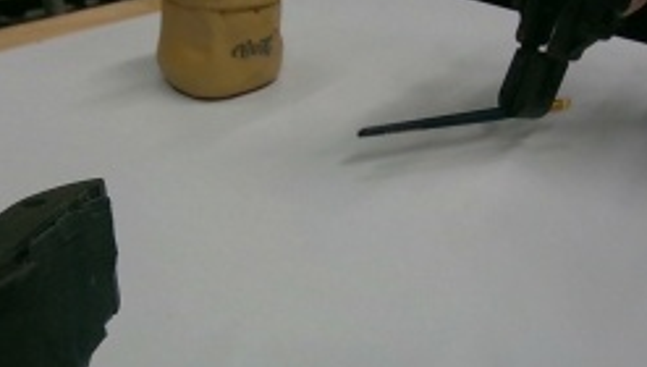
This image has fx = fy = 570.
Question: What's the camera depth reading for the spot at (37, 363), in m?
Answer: 0.072 m.

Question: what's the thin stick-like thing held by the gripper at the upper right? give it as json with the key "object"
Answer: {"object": "pencil"}

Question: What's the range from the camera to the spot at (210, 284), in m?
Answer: 0.238 m.

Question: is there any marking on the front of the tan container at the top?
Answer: yes, there's some dark, handwriting-style lettering on it.

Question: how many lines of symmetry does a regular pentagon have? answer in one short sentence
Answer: a regular pentagon has five lines of symmetry.

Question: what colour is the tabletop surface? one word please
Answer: white

